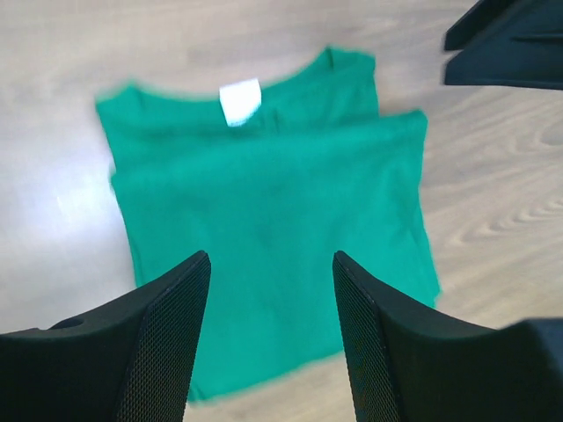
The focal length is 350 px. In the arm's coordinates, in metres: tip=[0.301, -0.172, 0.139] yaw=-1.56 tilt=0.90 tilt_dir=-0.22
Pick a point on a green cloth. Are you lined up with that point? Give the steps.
Green cloth: at (288, 188)
Going straight down, the gripper lands at: (236, 234)
Offset right in the image ≈ 0.040 m
Offset up in the image ≈ 0.035 m
Image right, in the arm's axes = (cos(yaw), sin(yaw)) = (cos(-1.56), sin(-1.56)) = (0.011, -1.000)
Image up, in the arm's axes = (-sin(yaw), cos(yaw)) = (1.000, 0.011)
Move = offset right · image right + offset up · image up = 0.040 · (0.011, -1.000) + 0.035 · (1.000, 0.011) = (0.035, -0.040) m
New position = tip + move = (0.301, -0.172) + (0.035, -0.040) = (0.336, -0.212) m
Length of the move = √(0.035² + (-0.040)²) = 0.053 m
Lined up (within 0.02 m)? 0.053 ≥ 0.02, so no
